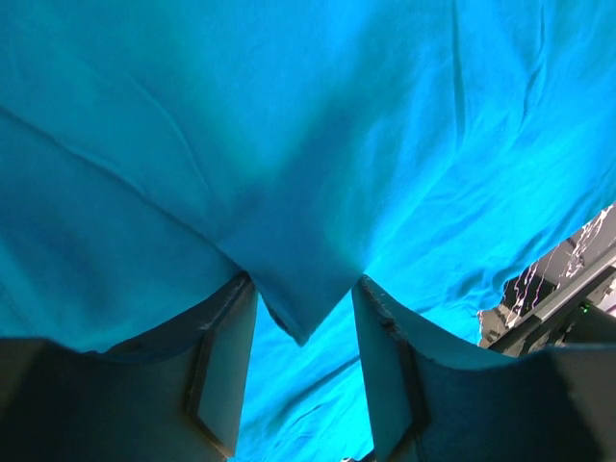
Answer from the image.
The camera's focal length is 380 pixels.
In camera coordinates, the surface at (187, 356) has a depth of 68 mm.
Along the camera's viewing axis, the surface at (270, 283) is 136 mm out.
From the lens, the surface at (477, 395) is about 47 mm away.
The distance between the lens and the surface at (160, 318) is 137 mm.
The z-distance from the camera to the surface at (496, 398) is 44 mm.
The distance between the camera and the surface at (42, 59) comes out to 85 mm.
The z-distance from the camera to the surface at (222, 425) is 94 mm.
